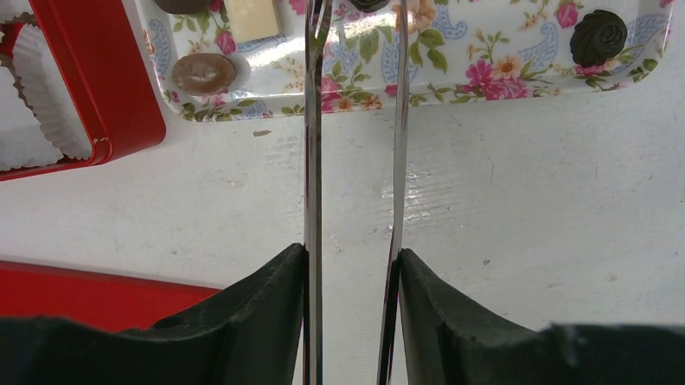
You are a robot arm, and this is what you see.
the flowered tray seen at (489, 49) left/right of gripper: right
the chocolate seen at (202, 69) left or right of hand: left
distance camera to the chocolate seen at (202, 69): 221 mm
